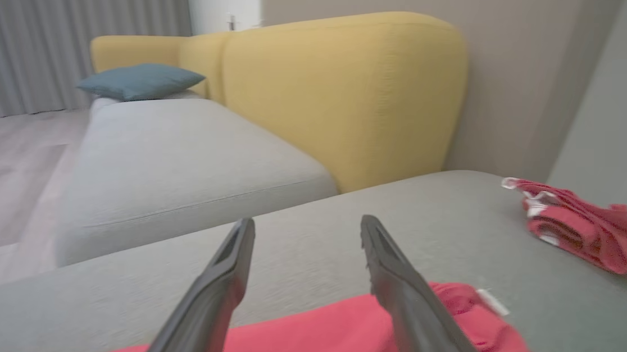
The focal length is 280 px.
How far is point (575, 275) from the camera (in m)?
0.298
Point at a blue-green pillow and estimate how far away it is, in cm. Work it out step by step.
Position in the image: (145, 81)
Edge pixels: (77, 86), (204, 77)
Size in pixels = sqrt((204 - 77)**2 + (86 - 77)**2) = 127 px
Physical size ~ 65.9 cm
Depth = focal length * physical size / size in pixels = 280 * 65.9 / 127 = 145.3 cm
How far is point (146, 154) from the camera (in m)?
0.621
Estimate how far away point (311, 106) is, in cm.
75.3
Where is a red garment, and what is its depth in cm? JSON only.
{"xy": [614, 240], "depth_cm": 29.0}
